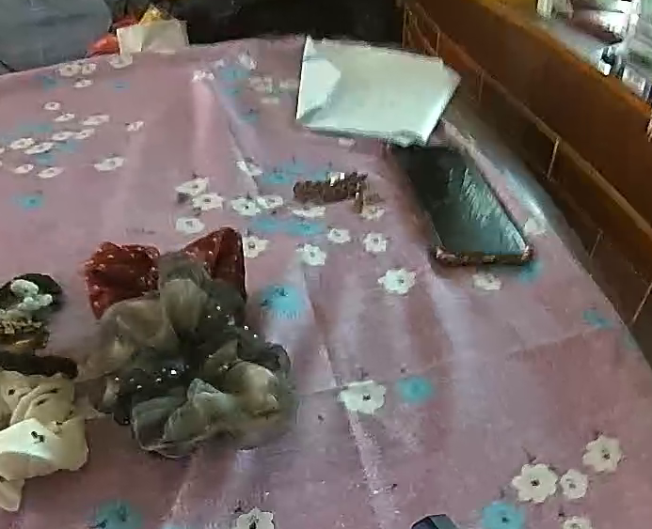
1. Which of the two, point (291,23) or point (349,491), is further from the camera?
Point (291,23).
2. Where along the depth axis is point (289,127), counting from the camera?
540 millimetres.
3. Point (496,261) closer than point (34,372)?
No.
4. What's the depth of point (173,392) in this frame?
251 millimetres.
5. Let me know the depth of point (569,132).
623 millimetres.
